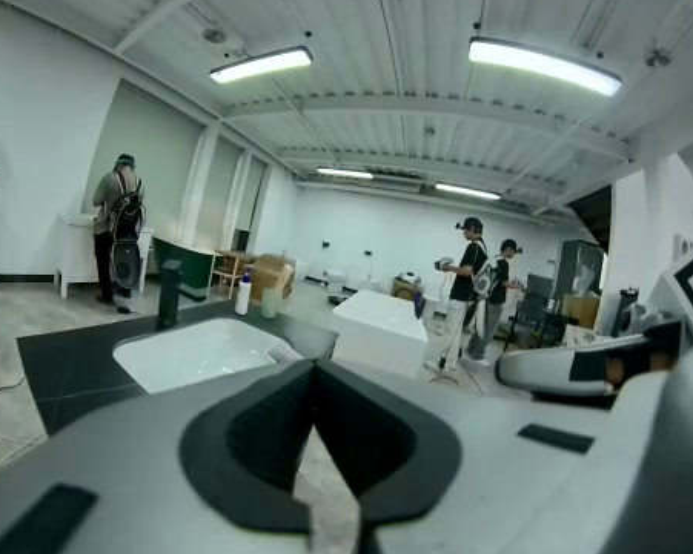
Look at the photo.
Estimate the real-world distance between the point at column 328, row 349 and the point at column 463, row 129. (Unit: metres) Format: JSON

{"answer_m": 3.199}

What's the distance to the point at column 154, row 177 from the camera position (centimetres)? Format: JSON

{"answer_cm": 225.8}

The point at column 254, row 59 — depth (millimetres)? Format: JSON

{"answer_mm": 1361}

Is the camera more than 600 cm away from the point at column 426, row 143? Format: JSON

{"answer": false}

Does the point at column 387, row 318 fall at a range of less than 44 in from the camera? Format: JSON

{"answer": false}

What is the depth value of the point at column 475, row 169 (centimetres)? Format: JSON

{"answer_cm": 346.1}

